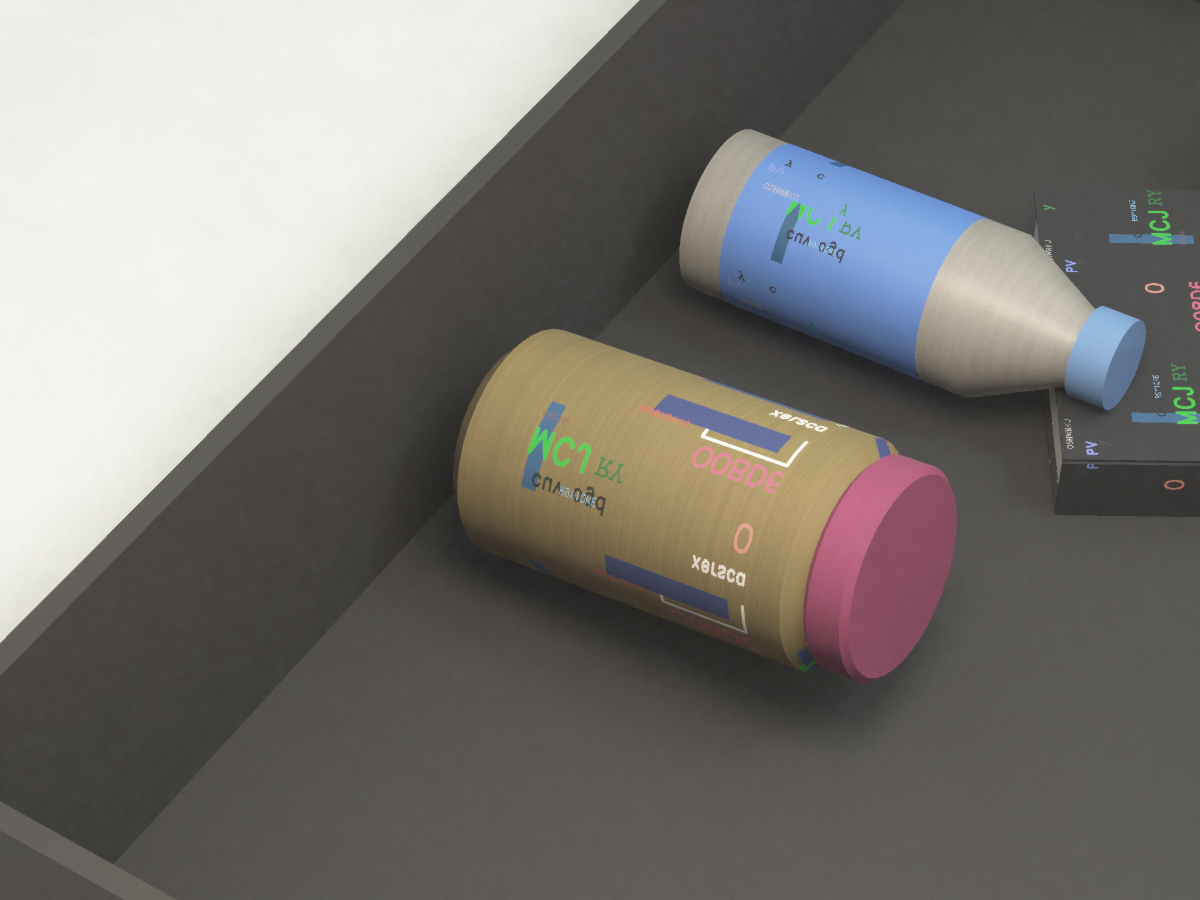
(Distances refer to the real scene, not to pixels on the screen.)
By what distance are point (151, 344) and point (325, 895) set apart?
0.236 meters

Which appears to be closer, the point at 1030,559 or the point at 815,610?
the point at 815,610

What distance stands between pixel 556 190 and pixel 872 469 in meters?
0.153

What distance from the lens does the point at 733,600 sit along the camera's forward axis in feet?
3.443

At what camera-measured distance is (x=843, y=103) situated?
1.290 metres

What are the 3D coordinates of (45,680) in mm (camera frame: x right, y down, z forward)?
(-148, 61, 977)

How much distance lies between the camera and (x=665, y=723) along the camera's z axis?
1097 mm

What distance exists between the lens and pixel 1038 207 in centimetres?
121.8

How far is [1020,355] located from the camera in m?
1.142

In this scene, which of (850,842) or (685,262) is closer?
(850,842)

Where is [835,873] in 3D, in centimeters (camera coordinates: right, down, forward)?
(6.8, 12.2, 105.9)

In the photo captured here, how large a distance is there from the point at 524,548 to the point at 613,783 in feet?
0.246

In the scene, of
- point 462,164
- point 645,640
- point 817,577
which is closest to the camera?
point 817,577

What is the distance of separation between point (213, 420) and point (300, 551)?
0.117 m

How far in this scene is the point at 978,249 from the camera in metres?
1.145

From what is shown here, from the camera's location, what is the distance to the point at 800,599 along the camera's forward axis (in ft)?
3.413

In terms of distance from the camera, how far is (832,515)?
103.6cm
